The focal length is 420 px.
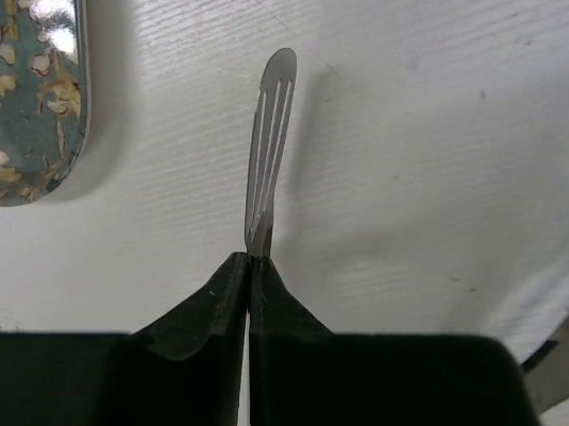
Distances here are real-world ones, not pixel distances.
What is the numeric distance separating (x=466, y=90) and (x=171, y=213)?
0.392 feet

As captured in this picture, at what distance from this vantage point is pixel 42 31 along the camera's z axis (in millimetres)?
150

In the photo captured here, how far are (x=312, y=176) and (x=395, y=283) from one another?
0.055 metres

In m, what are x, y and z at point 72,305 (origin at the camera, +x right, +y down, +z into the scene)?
(-0.101, 0.044, 0.191)

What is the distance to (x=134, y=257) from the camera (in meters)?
0.179

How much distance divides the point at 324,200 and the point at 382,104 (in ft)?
0.133

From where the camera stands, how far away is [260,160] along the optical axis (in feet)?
0.518

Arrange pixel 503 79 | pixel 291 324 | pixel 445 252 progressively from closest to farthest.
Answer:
1. pixel 291 324
2. pixel 503 79
3. pixel 445 252

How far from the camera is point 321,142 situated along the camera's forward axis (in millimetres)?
155

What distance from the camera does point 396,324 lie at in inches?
6.84

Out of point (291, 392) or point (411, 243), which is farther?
point (411, 243)

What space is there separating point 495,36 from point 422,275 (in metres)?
0.088

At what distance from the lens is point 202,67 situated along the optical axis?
15.2 cm

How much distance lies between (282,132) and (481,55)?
71mm

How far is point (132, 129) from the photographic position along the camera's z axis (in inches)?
6.37

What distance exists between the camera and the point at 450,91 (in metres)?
0.144

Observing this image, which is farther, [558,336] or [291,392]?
[558,336]

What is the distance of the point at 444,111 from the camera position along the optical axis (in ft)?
0.481

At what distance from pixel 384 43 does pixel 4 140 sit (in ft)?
0.507

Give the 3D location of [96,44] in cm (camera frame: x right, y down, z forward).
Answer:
(-7.1, -6.4, 15.3)

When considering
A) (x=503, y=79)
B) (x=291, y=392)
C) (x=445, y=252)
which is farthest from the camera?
(x=445, y=252)

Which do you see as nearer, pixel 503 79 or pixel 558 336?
pixel 503 79

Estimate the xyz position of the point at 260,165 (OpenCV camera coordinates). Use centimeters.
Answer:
(-0.9, -1.8, 15.8)
